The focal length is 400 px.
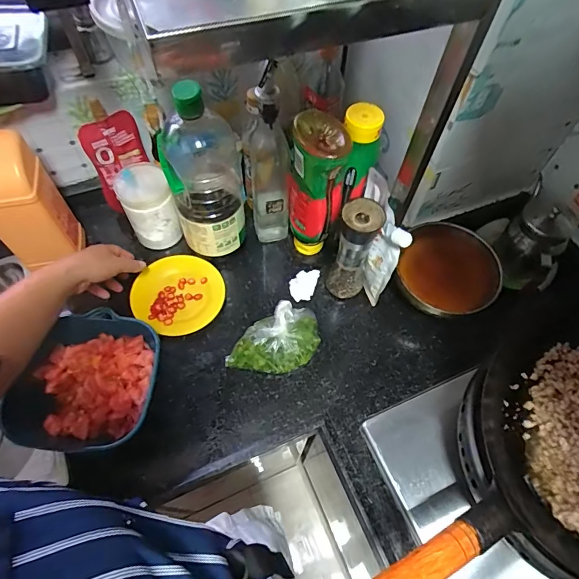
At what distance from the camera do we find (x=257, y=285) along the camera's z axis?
0.703 meters

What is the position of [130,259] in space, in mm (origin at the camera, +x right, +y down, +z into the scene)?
(-248, -45, 643)

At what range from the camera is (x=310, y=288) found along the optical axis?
671 millimetres

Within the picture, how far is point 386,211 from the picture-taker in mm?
546

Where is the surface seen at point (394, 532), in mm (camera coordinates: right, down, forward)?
(138, 318, 508)

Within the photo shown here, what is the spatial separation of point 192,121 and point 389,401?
18.65 inches

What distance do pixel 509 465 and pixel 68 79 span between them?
81.3 centimetres

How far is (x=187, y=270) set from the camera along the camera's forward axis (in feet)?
2.274

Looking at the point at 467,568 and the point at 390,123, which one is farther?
the point at 467,568

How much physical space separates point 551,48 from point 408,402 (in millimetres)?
488

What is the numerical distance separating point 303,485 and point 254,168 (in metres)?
0.980

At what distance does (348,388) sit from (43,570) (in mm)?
462

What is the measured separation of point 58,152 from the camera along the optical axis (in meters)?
0.684

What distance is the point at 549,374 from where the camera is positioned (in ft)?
1.733

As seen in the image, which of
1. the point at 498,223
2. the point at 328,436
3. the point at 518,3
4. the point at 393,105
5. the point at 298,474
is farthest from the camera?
the point at 298,474

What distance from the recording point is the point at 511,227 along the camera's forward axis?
0.687m

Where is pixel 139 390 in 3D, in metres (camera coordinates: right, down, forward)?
(-0.202, 0.137, 0.544)

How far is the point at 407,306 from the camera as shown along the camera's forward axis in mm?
692

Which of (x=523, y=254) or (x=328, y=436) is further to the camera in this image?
(x=523, y=254)

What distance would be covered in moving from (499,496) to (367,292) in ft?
1.180

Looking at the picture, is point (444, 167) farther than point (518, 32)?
Yes

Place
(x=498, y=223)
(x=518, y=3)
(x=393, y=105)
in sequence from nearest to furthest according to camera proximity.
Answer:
(x=518, y=3)
(x=393, y=105)
(x=498, y=223)

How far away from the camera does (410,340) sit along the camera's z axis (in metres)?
0.654
